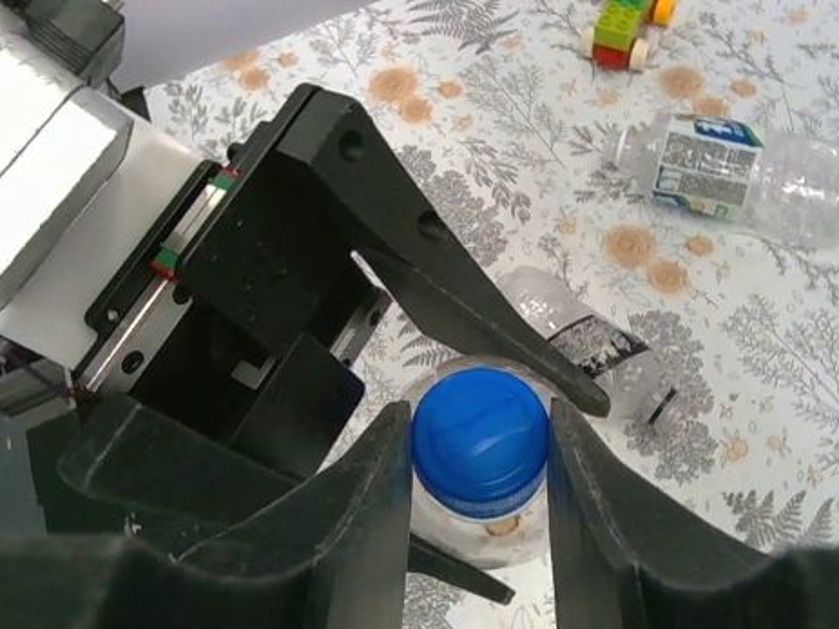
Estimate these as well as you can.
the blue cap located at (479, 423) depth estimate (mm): 146
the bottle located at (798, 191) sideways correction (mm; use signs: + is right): +224
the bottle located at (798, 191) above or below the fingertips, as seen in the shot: above
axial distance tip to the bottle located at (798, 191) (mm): 327
